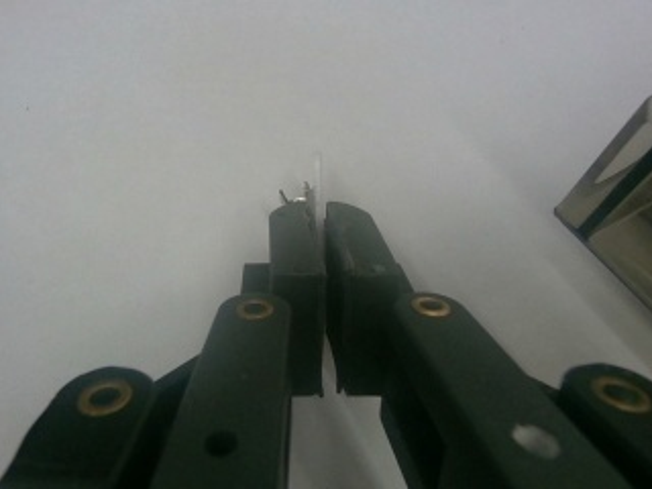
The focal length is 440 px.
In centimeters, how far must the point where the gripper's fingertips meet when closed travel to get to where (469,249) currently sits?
4.5

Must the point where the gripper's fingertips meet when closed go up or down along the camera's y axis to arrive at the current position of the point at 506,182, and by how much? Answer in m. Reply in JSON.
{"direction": "up", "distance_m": 0.026}

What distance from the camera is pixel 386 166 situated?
14.3cm

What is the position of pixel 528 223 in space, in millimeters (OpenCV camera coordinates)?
(59, -6, 136)

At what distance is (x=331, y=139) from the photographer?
0.147m

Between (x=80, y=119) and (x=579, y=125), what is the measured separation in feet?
0.563

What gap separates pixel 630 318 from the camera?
0.402ft

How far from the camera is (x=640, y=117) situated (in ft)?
0.234

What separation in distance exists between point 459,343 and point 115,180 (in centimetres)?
11.1

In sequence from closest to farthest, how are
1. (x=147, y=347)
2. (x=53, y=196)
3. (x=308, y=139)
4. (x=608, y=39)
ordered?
(x=147, y=347)
(x=53, y=196)
(x=308, y=139)
(x=608, y=39)

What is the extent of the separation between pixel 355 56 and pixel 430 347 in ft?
0.456

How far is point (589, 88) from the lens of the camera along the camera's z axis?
173 millimetres

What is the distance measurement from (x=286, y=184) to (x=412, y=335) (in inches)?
3.14

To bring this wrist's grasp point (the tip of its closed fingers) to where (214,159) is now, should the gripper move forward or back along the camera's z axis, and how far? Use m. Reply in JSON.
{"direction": "forward", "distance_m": 0.025}

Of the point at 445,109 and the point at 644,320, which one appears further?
the point at 445,109

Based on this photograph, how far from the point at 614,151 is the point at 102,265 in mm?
116

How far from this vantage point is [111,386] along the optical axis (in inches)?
2.21

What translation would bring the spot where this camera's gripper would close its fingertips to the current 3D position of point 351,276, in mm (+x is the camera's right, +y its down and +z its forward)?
(6, -1, -36)

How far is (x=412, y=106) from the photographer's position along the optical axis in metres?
0.159

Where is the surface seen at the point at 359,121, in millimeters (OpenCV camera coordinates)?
(11, -42, 153)

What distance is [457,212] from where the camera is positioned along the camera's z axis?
0.445 feet

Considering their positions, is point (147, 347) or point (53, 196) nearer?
point (147, 347)

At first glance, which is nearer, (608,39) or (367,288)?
(367,288)

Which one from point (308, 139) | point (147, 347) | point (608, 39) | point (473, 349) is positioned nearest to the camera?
point (473, 349)

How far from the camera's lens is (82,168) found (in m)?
0.131

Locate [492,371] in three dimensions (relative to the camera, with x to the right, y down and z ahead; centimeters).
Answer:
(2.1, 1.7, 6.0)

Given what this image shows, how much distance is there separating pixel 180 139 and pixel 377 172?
65 millimetres
